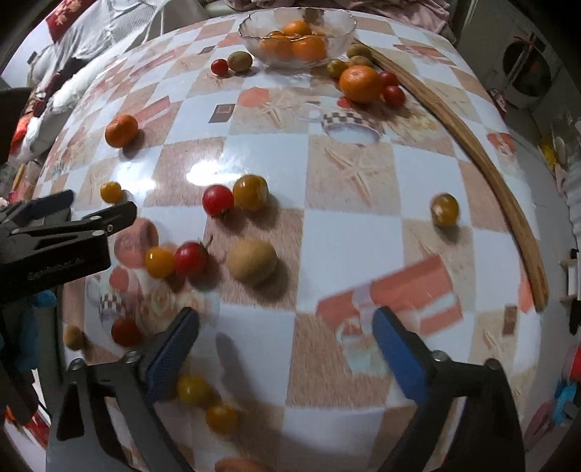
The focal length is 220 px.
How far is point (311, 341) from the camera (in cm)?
12.3
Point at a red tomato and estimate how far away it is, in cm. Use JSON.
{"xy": [190, 257], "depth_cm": 12.4}
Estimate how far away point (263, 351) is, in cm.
12.5
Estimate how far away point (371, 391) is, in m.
0.11
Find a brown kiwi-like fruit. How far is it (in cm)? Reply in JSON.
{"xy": [252, 261], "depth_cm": 11.6}
